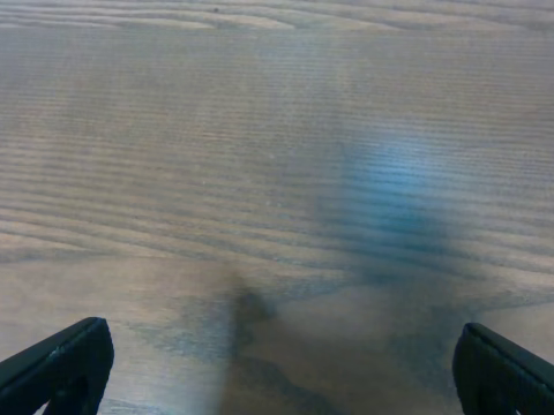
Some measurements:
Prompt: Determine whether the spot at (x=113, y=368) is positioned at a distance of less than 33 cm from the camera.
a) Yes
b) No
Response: a)

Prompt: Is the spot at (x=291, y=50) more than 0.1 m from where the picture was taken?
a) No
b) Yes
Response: b)

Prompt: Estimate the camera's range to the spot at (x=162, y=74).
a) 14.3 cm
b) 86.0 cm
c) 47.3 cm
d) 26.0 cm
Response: d)

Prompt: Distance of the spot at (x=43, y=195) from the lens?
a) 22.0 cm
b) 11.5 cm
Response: a)

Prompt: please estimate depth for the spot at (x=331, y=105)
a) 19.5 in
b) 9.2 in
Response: b)

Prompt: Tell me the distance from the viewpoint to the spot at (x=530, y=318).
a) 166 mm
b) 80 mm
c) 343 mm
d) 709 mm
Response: a)

